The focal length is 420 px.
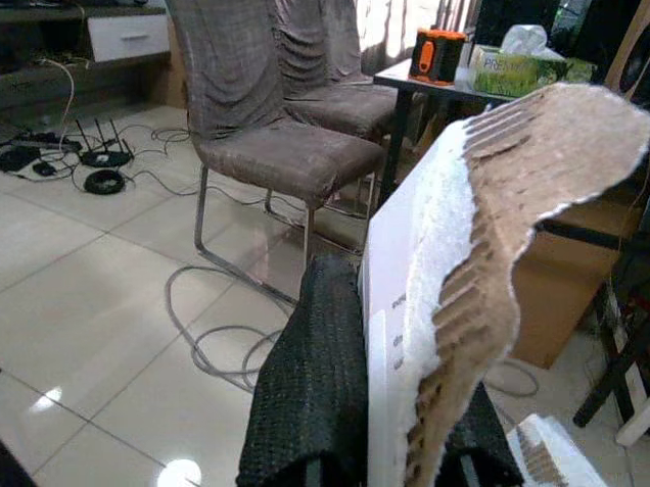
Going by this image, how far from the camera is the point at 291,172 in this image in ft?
3.403

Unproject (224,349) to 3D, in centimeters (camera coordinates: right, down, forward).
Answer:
(-25.8, 27.2, 106.0)

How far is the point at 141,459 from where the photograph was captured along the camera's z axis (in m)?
0.833

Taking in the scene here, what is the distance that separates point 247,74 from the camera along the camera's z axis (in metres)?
1.238

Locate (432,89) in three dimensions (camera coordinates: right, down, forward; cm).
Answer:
(19.9, -28.6, 76.1)

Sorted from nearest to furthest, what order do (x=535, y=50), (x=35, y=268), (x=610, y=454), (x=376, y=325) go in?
(x=376, y=325)
(x=535, y=50)
(x=610, y=454)
(x=35, y=268)

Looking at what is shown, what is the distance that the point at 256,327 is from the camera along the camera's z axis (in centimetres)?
112.8

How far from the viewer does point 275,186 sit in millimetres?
1064

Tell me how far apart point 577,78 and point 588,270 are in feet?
1.442

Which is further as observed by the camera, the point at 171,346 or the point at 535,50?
the point at 171,346

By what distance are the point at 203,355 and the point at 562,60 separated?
0.989m

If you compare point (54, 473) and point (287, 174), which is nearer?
point (54, 473)

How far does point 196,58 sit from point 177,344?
0.756m

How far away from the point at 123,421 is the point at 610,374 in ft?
3.467

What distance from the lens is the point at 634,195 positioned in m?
0.807

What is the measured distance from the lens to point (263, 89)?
50.77 inches

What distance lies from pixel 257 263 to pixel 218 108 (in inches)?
19.36

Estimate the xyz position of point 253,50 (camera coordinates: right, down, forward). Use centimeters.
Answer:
(-21.7, -58.8, 124.9)

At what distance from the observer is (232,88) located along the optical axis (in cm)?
119.8

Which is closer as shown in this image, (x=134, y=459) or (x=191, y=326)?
(x=134, y=459)

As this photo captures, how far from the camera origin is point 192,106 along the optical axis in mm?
1128

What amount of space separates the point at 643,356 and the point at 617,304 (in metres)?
0.233

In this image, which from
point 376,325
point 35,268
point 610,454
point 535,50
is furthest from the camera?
point 35,268
